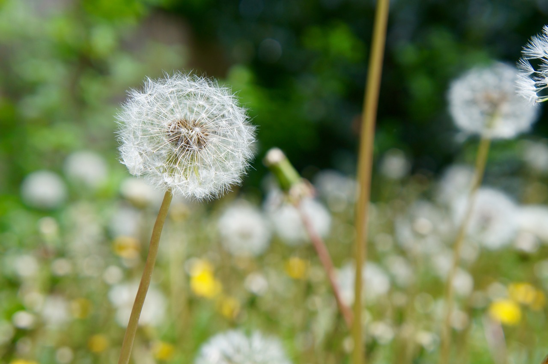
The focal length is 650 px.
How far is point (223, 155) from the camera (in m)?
0.22
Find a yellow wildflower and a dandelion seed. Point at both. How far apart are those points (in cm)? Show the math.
Yellow wildflower: at (204, 279), depth: about 47.1 cm
Dandelion seed: at (186, 136), depth: about 21.2 cm
Difference in the image plane: about 8.8 cm
Depth difference = 47.1 - 21.2 = 25.9 cm
Straight-line distance = sqrt(difference in the image plane^2 + depth difference^2) = sqrt(8.8^2 + 25.9^2) = 27.4 cm
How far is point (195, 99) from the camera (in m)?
0.22
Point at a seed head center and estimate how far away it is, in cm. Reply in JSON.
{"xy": [187, 136], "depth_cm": 21.2}
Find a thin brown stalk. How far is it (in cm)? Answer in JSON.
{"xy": [326, 264], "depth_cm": 26.6}
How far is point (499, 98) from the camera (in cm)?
37.0
